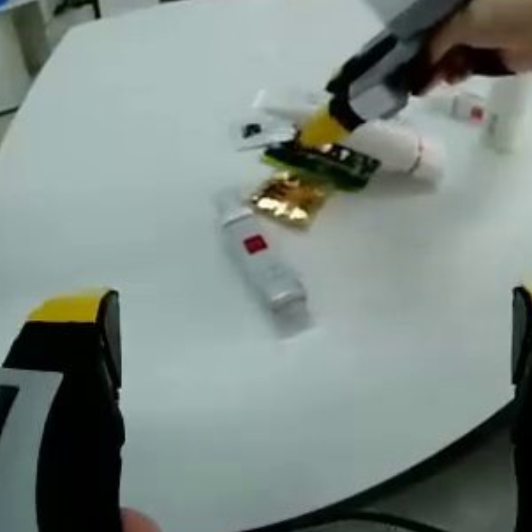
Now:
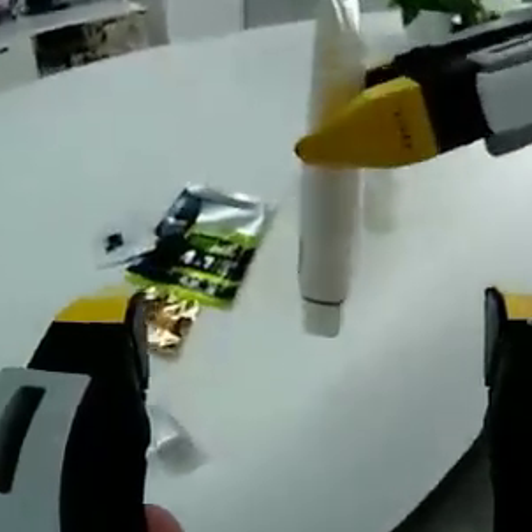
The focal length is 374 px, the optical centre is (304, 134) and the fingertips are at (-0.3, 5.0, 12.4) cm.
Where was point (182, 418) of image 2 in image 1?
[303, 278]
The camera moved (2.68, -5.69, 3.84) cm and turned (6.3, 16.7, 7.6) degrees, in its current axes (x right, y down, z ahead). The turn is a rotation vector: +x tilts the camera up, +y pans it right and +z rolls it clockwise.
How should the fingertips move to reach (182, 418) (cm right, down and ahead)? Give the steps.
In image 1: (303, 278)
Lens distortion: too large to triangulate
Depth by eye ≈ 19.4 cm
Right of the camera ≈ -8.6 cm
Down from the camera ≈ 19.8 cm
From the fingertips = (right, down, depth) - fingertips = (-8.6, 19.8, 19.4) - (-0.3, 5.0, 12.4) = (-8.3, 14.8, 7.0) cm
Between the fingers? no
